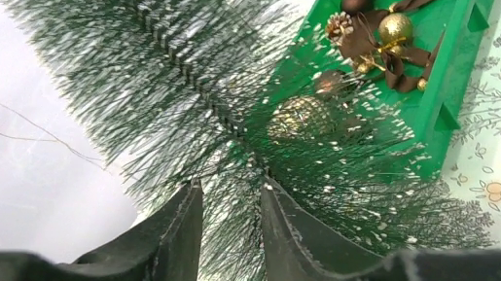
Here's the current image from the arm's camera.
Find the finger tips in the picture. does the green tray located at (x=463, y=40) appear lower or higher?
higher

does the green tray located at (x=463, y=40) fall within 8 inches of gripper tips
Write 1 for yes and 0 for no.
0

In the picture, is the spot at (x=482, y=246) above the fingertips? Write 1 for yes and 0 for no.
0

